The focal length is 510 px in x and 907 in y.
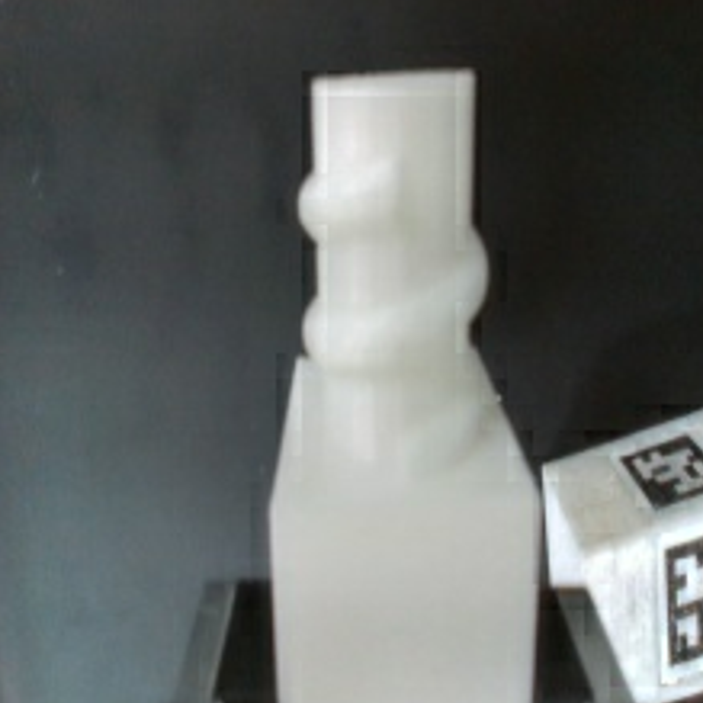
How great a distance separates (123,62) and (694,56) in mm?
156

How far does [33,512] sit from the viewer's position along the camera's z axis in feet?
0.531

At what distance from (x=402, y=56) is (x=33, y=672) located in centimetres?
16.4

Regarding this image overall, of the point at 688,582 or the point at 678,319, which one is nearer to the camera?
the point at 688,582

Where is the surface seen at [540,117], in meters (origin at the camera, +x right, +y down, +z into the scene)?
(0.053, -0.037, 0.140)

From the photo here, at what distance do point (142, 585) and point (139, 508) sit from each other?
15mm

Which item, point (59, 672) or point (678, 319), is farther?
point (59, 672)

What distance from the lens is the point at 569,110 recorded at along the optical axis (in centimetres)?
14.0

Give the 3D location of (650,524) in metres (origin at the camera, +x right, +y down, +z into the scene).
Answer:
(0.075, 0.025, 0.127)

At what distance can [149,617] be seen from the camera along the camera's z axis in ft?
0.548

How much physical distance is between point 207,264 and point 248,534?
50 mm

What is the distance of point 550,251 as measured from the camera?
14.6cm

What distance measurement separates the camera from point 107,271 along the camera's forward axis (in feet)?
0.492

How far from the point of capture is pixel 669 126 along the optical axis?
0.140 meters

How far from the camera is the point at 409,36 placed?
0.138 meters

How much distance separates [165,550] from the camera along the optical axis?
6.43 inches

